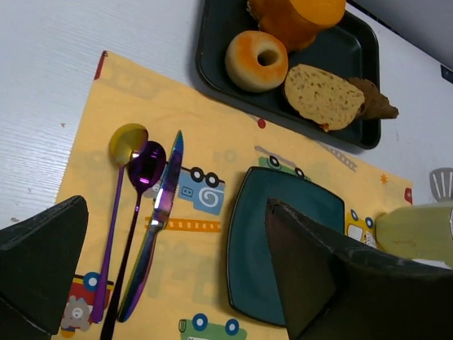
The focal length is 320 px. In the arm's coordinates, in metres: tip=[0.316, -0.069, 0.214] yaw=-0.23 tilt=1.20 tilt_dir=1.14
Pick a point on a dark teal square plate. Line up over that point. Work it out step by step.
Dark teal square plate: pixel (251, 279)
Spot straight below the gripper: (90, 232)
Error right in the image ≈ 0.181 m
Error up in the image ≈ -0.049 m
Image right, in the arm's axes = (cos(yaw), sin(yaw)) = (cos(-0.23), sin(-0.23)) = (0.974, -0.228)
Image up, in the arm's axes = (-sin(yaw), cos(yaw)) = (0.228, 0.974)
Move = error right × image right + error up × image up = 0.181 × (0.974, -0.228) + (-0.049) × (0.228, 0.974) = (0.165, -0.089) m
Target = tip + move = (0.316, -0.069) + (0.165, -0.089) = (0.481, -0.158) m
Distance to move = √(0.165² + (-0.089)²) = 0.187 m
Lined up before moving (within 0.02 m)? 0.187 ≥ 0.02, so no
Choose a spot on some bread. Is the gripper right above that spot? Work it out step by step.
Bread: pixel (325, 99)
Spot straight below the gripper: (90, 232)
Error right in the image ≈ 0.299 m
Error up in the image ≈ 0.189 m
Image right, in the arm's axes = (cos(yaw), sin(yaw)) = (cos(-0.23), sin(-0.23)) = (0.974, -0.228)
Image up, in the arm's axes = (-sin(yaw), cos(yaw)) = (0.228, 0.974)
Move = error right × image right + error up × image up = 0.299 × (0.974, -0.228) + 0.189 × (0.228, 0.974) = (0.334, 0.116) m
Target = tip + move = (0.316, -0.069) + (0.334, 0.116) = (0.650, 0.047) m
Distance to move = √(0.334² + 0.116²) = 0.354 m
Lined up (within 0.02 m)? 0.354 ≥ 0.02, so no
